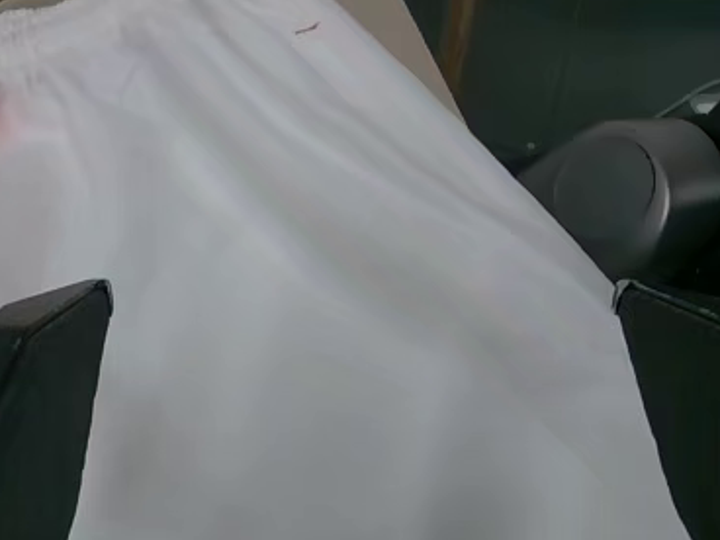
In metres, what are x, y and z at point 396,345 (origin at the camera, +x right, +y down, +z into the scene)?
(0.010, 0.021, 0.215)

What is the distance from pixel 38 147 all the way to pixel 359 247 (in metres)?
0.112

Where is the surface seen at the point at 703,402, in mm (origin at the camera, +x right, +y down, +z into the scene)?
(38, 15, 89)

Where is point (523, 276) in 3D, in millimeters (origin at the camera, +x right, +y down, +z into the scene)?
(46, 2, 224)

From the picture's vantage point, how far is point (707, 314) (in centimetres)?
9.0

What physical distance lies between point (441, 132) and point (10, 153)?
0.140 m

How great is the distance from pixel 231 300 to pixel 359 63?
0.313 ft

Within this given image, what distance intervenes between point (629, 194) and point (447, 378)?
242 mm

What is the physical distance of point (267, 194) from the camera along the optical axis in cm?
24.1

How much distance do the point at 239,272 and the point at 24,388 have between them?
15.6cm

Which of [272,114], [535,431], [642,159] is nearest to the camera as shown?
[535,431]

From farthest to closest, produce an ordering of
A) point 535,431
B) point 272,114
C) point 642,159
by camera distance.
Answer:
point 642,159
point 272,114
point 535,431

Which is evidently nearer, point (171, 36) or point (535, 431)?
point (535, 431)

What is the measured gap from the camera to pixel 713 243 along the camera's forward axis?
39.7cm

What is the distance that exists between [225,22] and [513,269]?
0.138 meters

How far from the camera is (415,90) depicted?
25.2 centimetres

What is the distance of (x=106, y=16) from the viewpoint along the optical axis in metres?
0.279

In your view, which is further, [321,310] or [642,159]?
[642,159]

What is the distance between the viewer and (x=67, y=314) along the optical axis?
0.085 meters

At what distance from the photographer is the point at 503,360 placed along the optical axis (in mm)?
213

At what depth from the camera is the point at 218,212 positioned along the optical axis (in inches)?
9.33

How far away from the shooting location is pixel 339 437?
20.1cm
